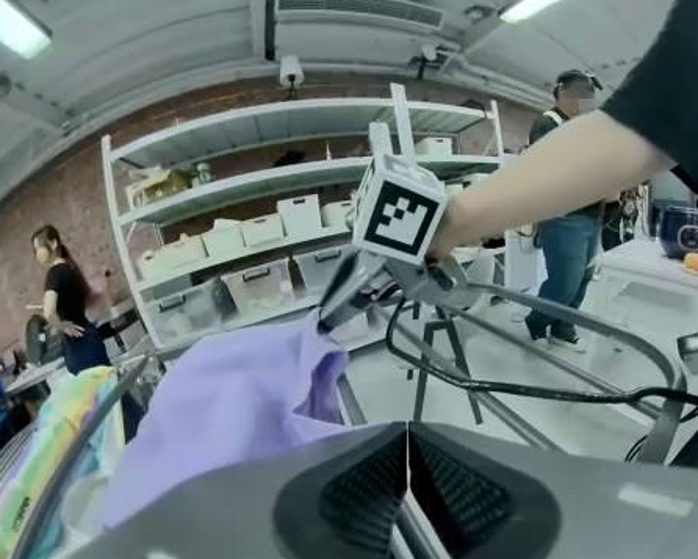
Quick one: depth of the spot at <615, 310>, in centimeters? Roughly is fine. approx. 61 cm
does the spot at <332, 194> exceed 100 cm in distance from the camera yes
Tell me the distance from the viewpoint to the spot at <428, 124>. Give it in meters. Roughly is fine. approx. 1.96 m
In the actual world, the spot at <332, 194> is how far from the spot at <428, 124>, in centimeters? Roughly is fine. approx. 112 cm
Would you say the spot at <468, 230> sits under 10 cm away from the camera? no
